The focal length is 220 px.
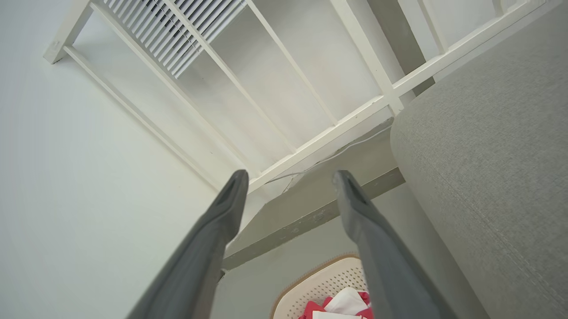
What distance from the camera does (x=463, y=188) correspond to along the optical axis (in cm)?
25.5

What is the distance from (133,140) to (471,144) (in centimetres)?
102.4

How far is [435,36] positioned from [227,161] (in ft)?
3.04

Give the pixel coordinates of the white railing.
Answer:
(310, 146)

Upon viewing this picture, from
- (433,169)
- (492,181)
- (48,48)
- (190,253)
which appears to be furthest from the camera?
(48,48)

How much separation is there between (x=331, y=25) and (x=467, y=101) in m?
0.71

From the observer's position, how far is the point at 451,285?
44.2cm

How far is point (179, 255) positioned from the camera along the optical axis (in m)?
0.07

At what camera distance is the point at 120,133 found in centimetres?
83.2

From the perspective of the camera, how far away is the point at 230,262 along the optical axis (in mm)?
995

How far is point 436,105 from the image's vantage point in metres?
0.37

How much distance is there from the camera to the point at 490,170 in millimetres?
234

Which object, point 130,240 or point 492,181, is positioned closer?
point 492,181

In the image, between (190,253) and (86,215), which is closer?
(190,253)

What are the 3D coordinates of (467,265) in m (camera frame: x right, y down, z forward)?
(0.220, 0.127, 0.251)

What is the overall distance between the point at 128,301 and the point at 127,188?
0.45 m

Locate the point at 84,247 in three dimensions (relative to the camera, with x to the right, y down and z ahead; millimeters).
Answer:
(-735, 325, 768)

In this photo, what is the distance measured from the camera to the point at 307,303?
0.54 metres
